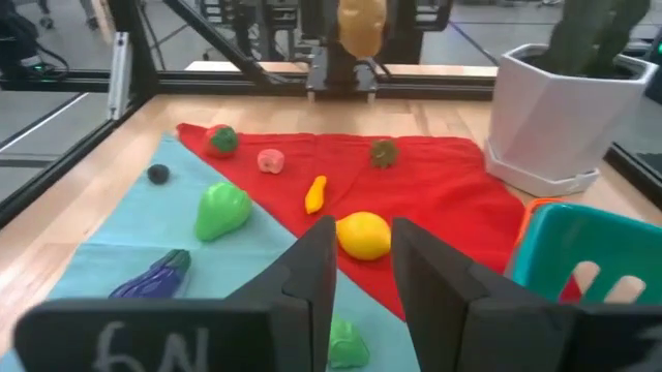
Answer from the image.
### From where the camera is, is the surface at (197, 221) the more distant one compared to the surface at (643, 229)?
Yes

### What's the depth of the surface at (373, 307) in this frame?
27.3 cm

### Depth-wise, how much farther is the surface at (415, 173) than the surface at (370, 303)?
15.0 cm

